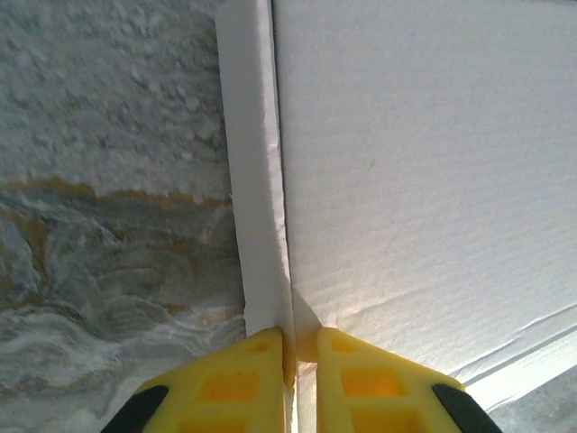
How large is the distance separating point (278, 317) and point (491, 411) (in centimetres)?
18.2

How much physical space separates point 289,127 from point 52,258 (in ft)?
0.220

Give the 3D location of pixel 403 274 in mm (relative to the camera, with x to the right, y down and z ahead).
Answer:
(38, 20, 122)

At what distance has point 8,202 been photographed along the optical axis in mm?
78

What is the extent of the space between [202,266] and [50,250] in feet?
0.123

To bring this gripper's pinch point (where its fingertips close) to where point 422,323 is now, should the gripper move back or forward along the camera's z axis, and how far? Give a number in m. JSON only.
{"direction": "forward", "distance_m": 0.040}

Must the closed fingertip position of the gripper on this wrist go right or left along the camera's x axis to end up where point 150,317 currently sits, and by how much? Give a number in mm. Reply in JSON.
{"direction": "left", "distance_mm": 42}

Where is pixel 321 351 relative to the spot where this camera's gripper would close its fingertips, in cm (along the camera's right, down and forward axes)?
(0.5, -0.6, -1.6)

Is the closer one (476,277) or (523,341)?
(476,277)

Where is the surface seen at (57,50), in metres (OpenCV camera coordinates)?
(-0.051, -0.036, 0.075)

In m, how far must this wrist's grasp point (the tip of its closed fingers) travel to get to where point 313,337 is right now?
0.013

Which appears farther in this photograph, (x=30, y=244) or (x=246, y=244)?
(x=246, y=244)

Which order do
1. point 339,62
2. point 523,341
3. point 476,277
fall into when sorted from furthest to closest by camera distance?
point 523,341 > point 476,277 > point 339,62

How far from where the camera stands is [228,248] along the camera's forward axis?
0.105 meters

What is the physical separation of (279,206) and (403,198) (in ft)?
0.146

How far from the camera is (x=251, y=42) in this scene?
8.4 cm

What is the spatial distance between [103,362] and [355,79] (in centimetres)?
10.5

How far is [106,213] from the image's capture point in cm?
8.8

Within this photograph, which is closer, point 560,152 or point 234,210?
point 234,210

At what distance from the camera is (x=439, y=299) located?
13.4cm

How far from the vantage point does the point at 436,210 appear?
0.404ft

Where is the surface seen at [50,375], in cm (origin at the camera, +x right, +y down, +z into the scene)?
(-6.4, 4.2, 9.2)

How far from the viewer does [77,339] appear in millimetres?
93

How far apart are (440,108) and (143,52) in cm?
8.9

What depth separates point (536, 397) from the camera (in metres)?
0.228

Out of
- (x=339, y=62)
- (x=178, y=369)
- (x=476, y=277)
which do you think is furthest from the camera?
(x=476, y=277)

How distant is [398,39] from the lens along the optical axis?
102 millimetres
